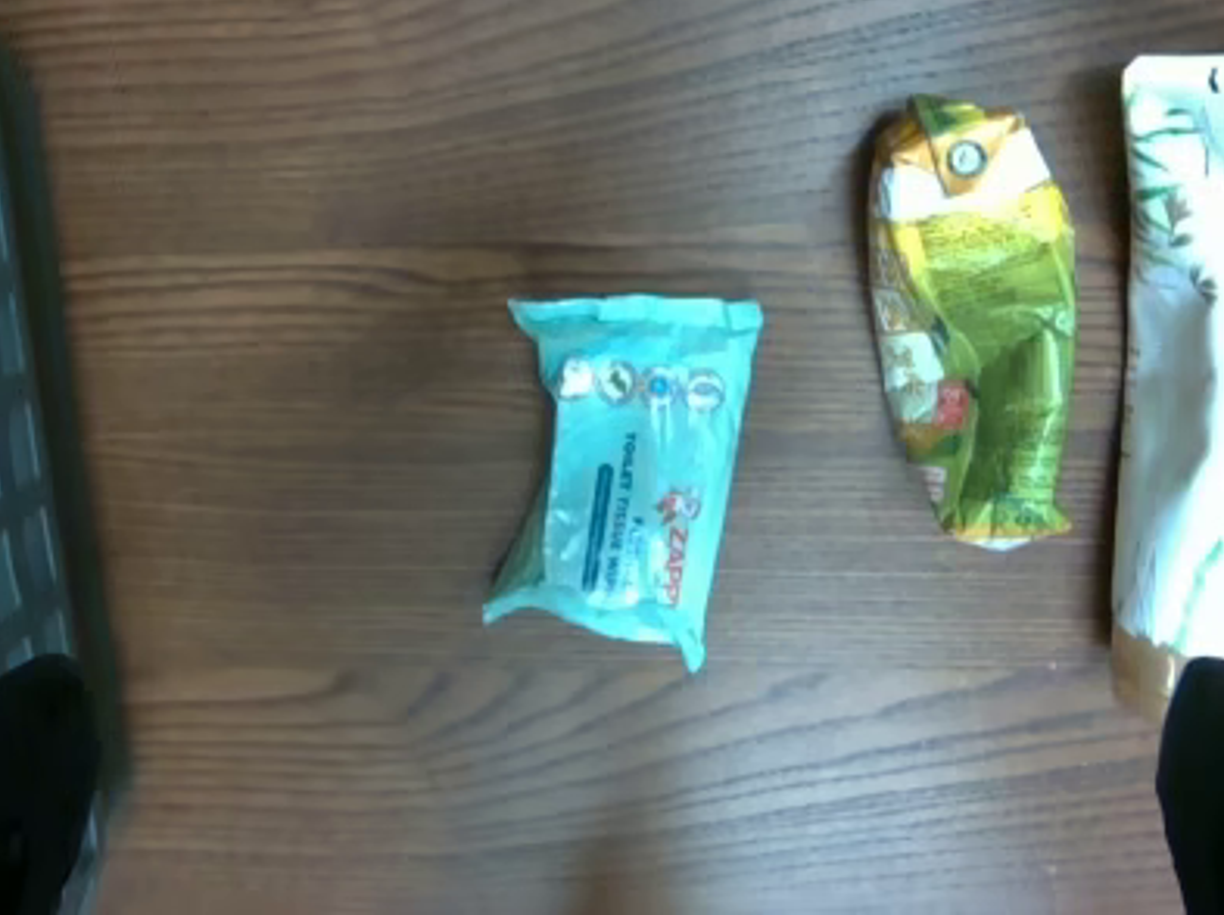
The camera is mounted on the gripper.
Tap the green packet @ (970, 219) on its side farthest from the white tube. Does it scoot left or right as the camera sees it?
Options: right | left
right
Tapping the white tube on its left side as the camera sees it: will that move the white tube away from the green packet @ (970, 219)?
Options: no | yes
yes
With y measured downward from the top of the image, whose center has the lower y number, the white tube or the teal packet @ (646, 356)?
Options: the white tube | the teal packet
the teal packet
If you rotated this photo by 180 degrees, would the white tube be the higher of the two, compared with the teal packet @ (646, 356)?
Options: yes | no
yes
